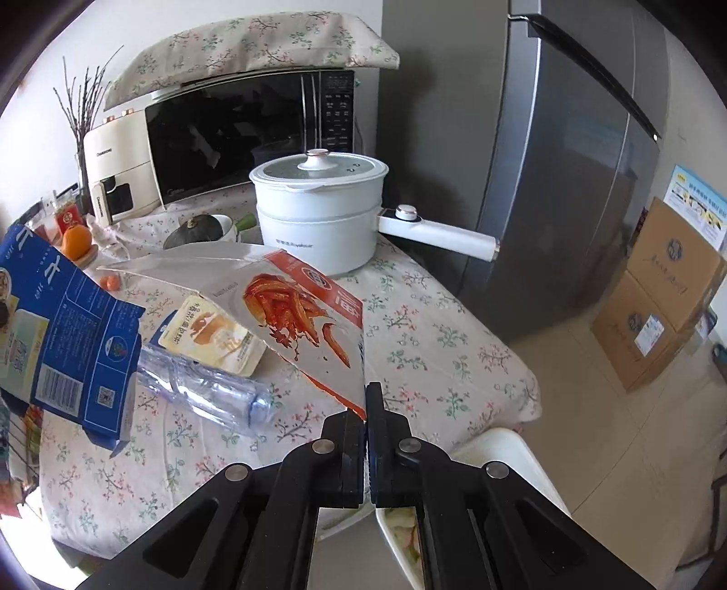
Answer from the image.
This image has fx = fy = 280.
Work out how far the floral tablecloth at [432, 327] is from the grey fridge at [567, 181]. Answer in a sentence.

The grey fridge at [567, 181] lies at a distance from the floral tablecloth at [432, 327] of about 41.5 cm.

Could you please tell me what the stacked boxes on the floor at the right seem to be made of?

They seem to be made of cardboard.

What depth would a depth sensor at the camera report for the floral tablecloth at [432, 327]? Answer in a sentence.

The camera sees the floral tablecloth at [432, 327] at a depth of 40.8 cm.

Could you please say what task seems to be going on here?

Picking up a food packet

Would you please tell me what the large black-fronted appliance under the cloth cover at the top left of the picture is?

It is a microwave oven.

